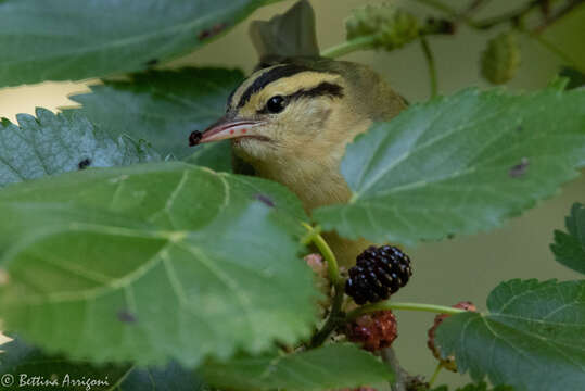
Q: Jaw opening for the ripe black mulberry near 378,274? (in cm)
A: 0.9 cm
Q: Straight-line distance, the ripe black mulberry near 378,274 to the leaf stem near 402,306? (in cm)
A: 1.2 cm
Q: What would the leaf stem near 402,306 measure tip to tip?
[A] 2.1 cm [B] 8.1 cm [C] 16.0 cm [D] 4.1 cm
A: A
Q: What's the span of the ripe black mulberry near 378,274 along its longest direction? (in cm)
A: 1.3 cm
